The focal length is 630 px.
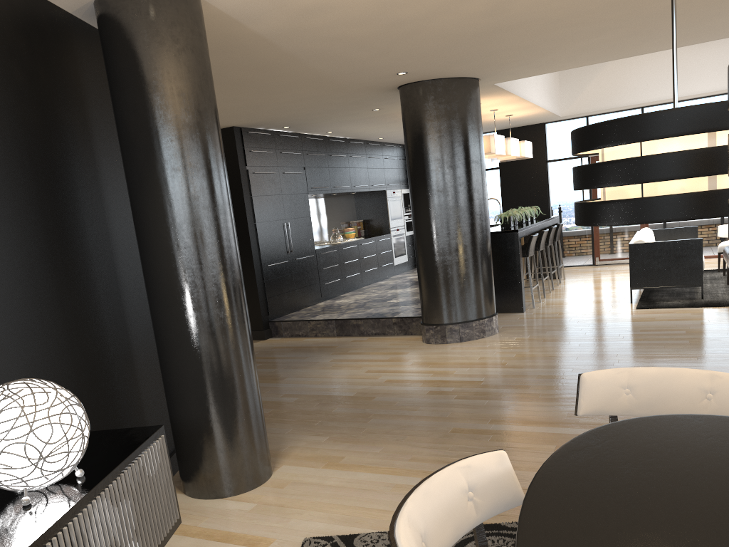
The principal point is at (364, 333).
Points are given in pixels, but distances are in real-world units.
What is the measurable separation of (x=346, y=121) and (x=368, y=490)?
6326 mm

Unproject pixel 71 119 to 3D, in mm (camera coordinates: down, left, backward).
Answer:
(-1112, 1519, -3259)

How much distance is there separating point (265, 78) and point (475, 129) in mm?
2338

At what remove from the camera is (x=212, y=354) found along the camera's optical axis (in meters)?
3.48

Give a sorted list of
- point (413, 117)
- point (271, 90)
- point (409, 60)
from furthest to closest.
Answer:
point (413, 117), point (271, 90), point (409, 60)

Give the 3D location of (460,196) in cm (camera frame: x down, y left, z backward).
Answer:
(-144, -101, -660)

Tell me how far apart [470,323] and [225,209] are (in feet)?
12.8

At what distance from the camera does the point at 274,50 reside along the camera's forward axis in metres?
4.57

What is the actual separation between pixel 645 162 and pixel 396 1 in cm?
283

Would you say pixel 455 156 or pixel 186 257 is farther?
pixel 455 156

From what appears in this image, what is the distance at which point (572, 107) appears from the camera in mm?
10982

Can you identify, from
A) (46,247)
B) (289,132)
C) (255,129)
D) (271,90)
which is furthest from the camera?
(289,132)

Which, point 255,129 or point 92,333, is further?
point 255,129

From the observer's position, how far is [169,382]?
3.56 meters

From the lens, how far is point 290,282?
8887 mm

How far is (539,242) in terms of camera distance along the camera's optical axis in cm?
892

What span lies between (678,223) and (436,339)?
8.49 meters

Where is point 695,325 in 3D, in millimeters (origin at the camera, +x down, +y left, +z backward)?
(-88, -3372, -6408)

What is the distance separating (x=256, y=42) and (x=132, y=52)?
136cm

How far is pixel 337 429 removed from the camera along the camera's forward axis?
4.57m

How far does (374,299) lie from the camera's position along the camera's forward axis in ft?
30.5

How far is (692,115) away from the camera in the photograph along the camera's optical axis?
1439 millimetres
